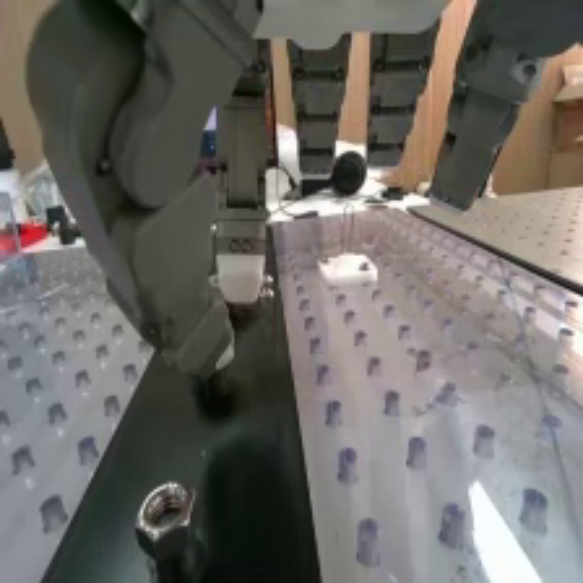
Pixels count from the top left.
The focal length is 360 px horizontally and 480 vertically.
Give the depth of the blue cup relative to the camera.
I can't answer that: there isn't a blue cup in the photo.
